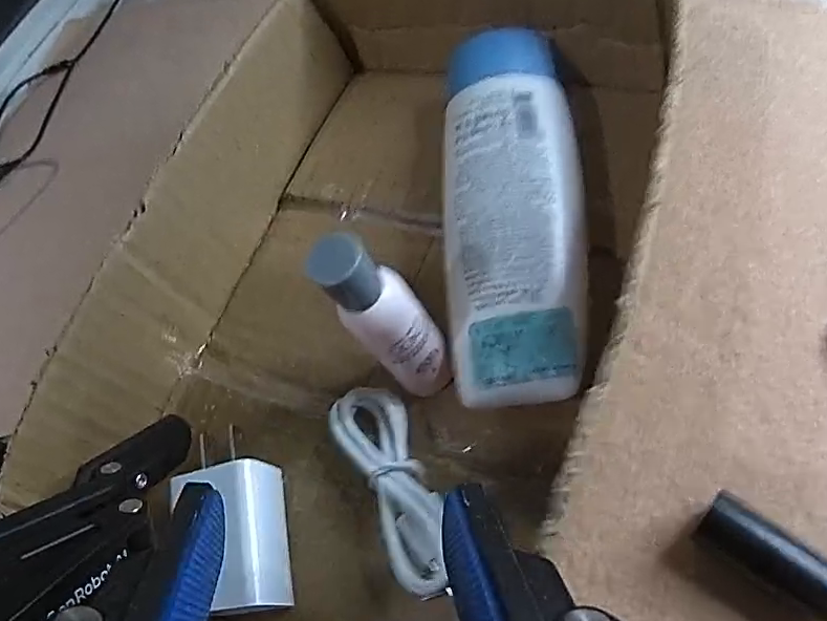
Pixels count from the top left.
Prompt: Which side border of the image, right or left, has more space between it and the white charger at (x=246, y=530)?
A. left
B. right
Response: B

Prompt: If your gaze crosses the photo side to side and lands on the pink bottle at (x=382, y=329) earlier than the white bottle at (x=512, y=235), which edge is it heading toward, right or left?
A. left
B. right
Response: B

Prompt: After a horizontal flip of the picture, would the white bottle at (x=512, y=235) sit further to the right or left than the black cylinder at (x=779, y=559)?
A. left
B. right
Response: B

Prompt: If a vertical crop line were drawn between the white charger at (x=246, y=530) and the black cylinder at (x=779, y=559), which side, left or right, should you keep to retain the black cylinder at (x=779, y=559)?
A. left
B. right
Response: B

